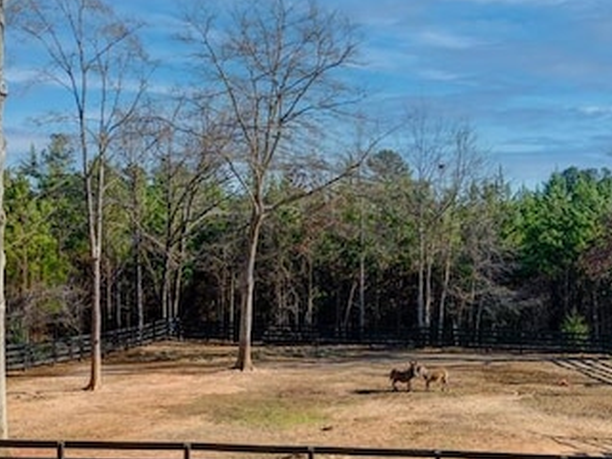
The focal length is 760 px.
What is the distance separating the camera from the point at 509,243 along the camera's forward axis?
39132mm

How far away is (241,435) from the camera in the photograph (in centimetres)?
1500

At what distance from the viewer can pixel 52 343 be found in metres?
28.2

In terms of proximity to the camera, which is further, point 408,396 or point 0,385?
point 408,396

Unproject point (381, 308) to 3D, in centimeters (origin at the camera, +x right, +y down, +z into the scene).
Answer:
(453, 474, 4484)

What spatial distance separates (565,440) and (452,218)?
980 inches

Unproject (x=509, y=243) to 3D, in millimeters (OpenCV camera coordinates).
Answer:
(10684, 762, 39132)

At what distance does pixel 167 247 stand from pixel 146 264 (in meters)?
10.4

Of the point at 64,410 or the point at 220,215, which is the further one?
the point at 220,215

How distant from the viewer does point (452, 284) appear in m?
40.0

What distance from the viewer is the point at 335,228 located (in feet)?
123

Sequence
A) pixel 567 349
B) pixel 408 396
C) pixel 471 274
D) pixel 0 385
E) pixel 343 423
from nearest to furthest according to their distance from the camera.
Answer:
pixel 0 385 → pixel 343 423 → pixel 408 396 → pixel 567 349 → pixel 471 274

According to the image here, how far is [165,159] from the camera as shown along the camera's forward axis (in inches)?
1167

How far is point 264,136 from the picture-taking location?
85.3 feet

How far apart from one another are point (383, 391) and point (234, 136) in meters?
10.2

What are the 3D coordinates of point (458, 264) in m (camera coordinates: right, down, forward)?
(8.06, 1.89, 39.67)

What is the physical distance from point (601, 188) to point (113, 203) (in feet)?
107

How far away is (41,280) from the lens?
3500 cm

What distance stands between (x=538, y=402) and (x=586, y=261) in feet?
65.5

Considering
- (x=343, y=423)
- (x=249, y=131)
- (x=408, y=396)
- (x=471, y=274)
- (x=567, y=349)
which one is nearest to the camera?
(x=343, y=423)

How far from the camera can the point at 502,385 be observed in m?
22.4

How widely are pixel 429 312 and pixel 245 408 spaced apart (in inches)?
923

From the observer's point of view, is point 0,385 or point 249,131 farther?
point 249,131
